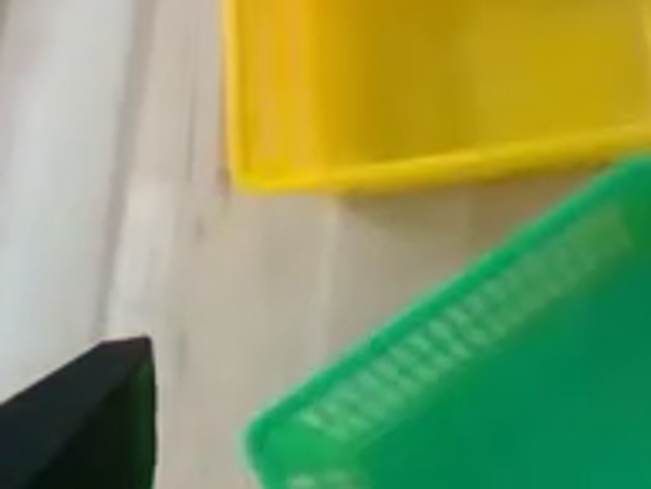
the surface at <473, 25> z-depth ... 399 mm.
camera-to-surface at <342, 460> distance ... 368 mm.
the surface at <511, 129> depth from viewpoint ... 386 mm.
nearer of the surface at <126, 99> and the surface at <106, 365> ... The surface at <106, 365>.
depth at the surface at <409, 99> ... 400 mm.
